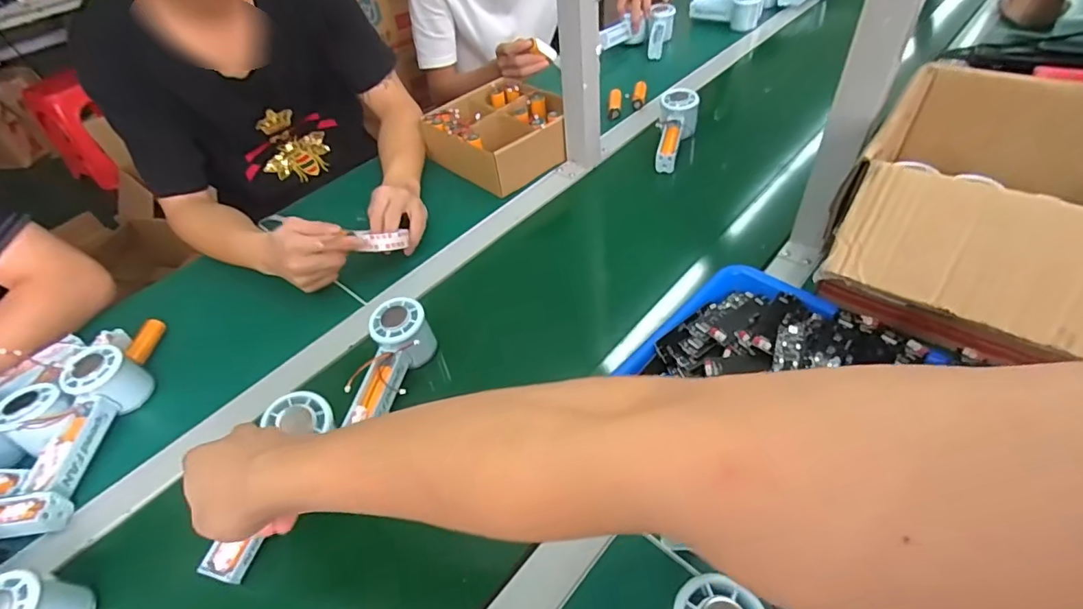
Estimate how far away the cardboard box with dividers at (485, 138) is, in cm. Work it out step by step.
Edge pixels: (422, 136), (565, 136)
Actual size ≈ 22.4 cm
Size in pixels = 565 - 422 = 143 px
Focal length ≈ 500 px
Distance = focal length · actual size / size in pixels = 500 · 22.4 / 143 = 78.3 cm
